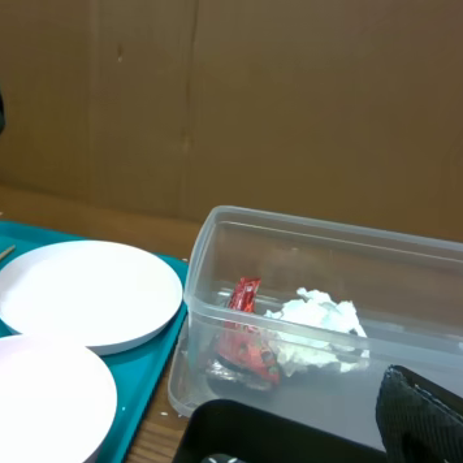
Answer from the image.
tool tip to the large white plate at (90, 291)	13.9 inches
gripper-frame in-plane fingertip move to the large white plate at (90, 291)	3.5 inches left, 6.5 inches down
